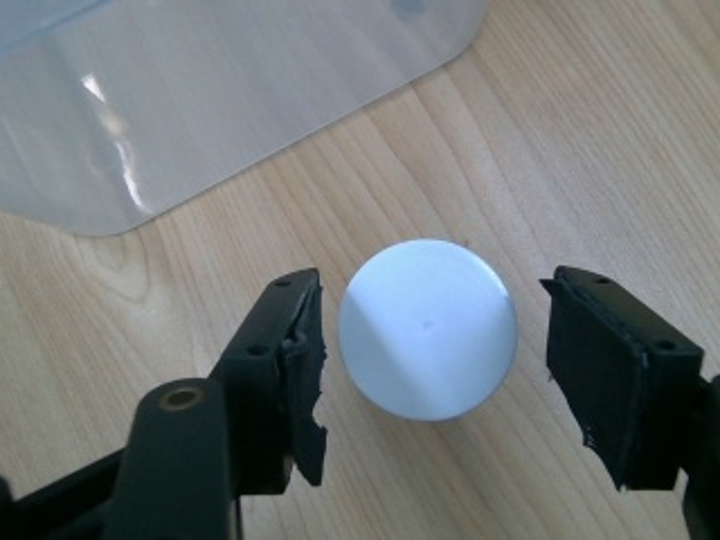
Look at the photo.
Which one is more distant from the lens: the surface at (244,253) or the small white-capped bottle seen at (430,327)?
the surface at (244,253)
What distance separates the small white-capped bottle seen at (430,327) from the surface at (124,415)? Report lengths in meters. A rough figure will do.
approximately 0.11 meters
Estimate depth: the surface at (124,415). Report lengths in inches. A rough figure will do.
approximately 6 inches
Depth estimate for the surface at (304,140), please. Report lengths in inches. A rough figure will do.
approximately 7 inches
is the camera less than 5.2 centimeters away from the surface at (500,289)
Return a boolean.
false
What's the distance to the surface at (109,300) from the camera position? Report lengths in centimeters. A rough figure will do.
approximately 17 centimeters
